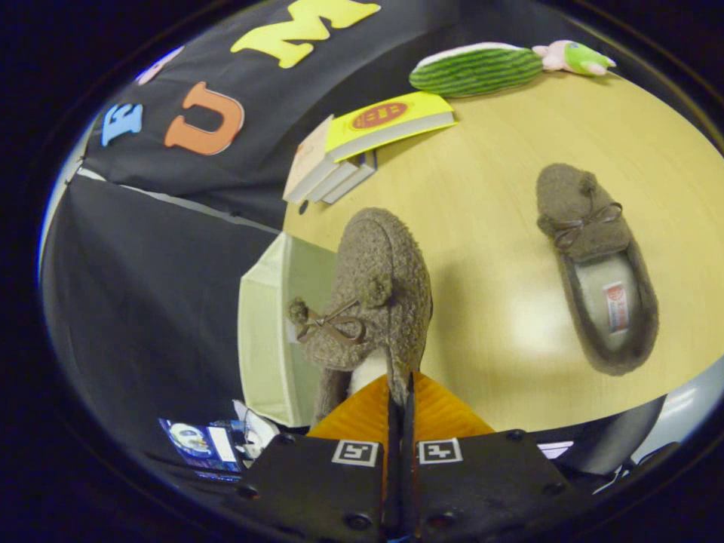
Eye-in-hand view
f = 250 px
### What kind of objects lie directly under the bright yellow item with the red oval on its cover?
Books

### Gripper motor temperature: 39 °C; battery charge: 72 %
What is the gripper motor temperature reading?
39 °C

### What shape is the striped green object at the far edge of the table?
It is long and curved along one side, like a slice of melon.

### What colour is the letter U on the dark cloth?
Orange

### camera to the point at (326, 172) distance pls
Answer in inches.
19.6 inches

